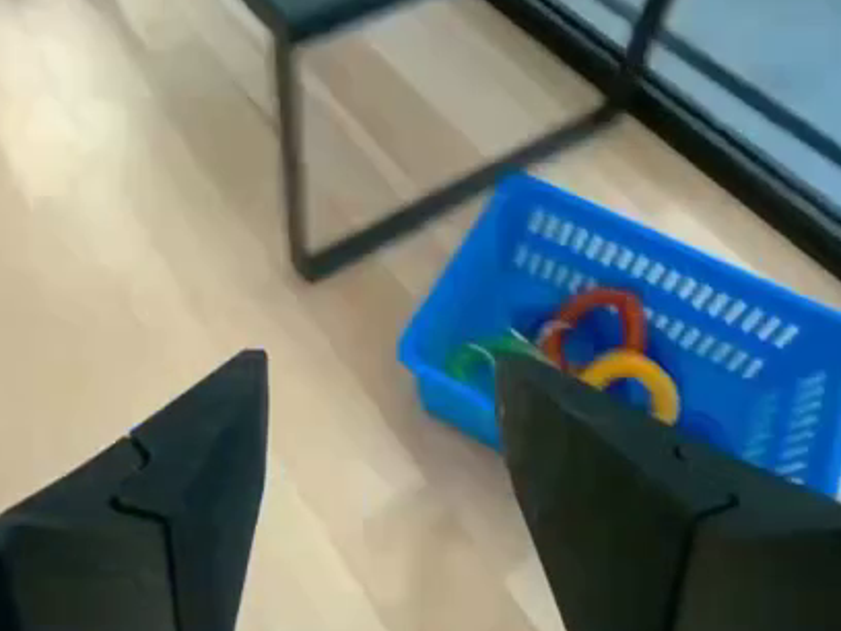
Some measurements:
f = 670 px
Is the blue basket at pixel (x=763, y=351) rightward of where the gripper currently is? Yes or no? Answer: yes
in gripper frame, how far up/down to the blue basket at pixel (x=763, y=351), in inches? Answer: 3.1 down
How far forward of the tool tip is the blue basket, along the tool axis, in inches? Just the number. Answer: 6.4
